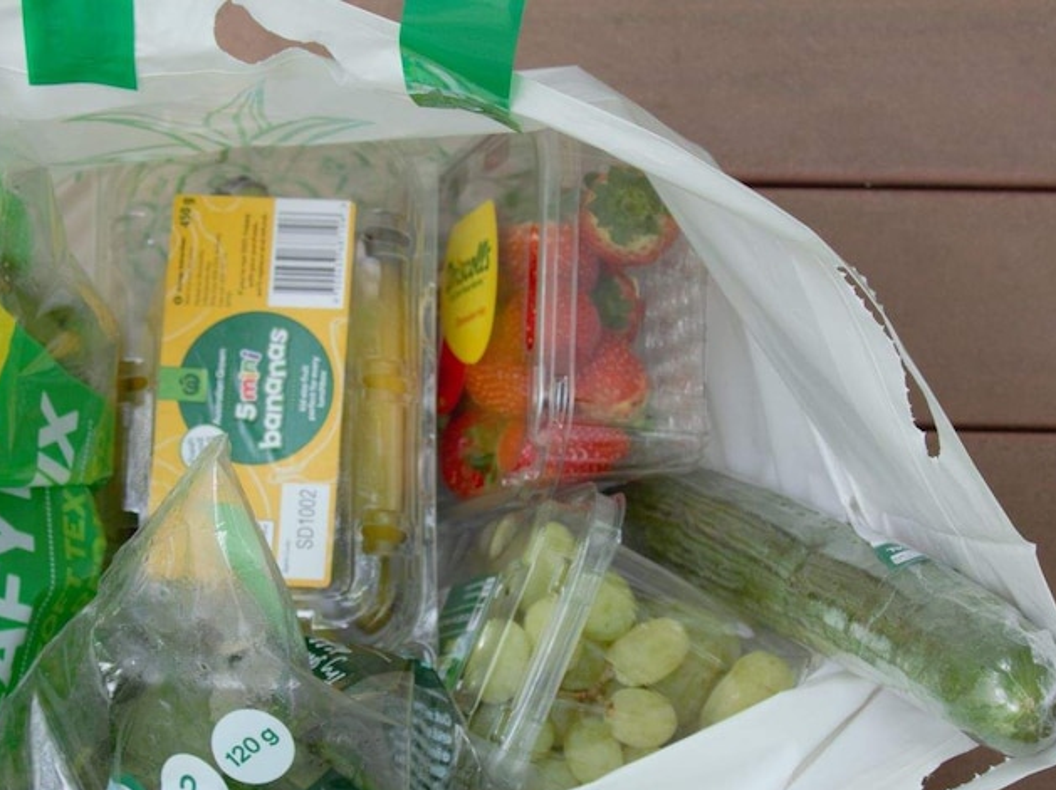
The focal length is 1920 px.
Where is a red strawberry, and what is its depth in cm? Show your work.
Location: (564, 450)
Edges: (497, 452), (630, 446)
Apparent size = √((630 - 497)² + (452 - 446)²) = 133 px
Physical size ≈ 5.0 cm
Distance from the camera = focal length · physical size / apparent size = 1920 · 5.0 / 133 = 72.2 cm
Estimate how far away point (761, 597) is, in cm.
67.5
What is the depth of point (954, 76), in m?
0.829
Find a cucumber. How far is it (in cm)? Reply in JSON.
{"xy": [858, 606], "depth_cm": 63.1}
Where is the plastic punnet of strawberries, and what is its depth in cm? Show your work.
Location: (568, 337)
Edges: (507, 485), (628, 166)
Apparent size = √((628 - 507)² + (485 - 166)²) = 341 px
Physical size ≈ 12.8 cm
Distance from the camera = focal length · physical size / apparent size = 1920 · 12.8 / 341 = 72.1 cm
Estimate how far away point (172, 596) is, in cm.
63.4
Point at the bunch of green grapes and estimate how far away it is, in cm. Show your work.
Location: (613, 670)
Edges: (469, 663), (794, 680)
Apparent size = √((794 - 469)² + (680 - 663)²) = 325 px
Physical size ≈ 11.3 cm
Distance from the camera = focal length · physical size / apparent size = 1920 · 11.3 / 325 = 66.8 cm
